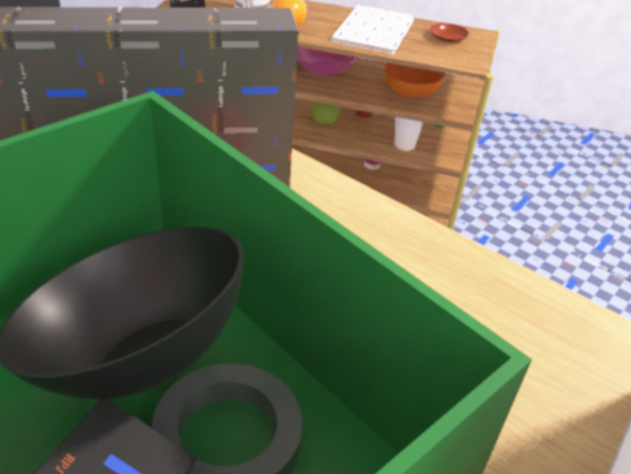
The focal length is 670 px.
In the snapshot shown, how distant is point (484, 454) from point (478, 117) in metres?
1.24

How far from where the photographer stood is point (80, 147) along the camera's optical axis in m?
0.57

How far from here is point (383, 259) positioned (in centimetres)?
44.9

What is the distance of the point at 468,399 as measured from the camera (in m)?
0.36

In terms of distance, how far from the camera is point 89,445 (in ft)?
1.42

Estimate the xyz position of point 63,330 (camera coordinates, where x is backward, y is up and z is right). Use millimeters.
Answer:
(-517, -73, -195)

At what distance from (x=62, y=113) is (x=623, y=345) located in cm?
59.3

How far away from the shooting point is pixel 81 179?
589mm

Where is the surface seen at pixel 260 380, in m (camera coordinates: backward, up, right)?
(-0.542, -0.116, -0.044)

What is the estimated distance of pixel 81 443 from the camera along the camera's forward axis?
16.96 inches

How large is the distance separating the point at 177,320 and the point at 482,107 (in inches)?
46.96

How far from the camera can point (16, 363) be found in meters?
0.45

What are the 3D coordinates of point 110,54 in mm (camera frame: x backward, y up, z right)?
(-647, 175, -197)

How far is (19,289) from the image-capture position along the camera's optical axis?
602 millimetres

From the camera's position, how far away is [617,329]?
654mm

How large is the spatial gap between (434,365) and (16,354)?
289 mm
